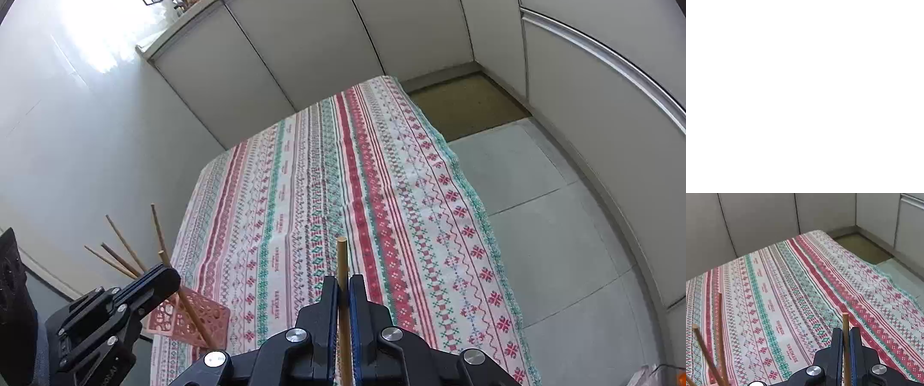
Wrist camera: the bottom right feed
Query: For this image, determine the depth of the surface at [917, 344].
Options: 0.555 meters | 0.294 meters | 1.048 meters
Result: 0.294 meters
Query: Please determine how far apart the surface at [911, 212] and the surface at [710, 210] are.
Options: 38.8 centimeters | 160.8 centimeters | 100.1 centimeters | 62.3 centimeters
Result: 100.1 centimeters
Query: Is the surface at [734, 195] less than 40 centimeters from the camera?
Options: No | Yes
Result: No
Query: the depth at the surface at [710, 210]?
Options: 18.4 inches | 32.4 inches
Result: 32.4 inches
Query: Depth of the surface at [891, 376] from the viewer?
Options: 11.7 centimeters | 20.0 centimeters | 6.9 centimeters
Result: 6.9 centimeters
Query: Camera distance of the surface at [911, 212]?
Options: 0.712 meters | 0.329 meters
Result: 0.712 meters
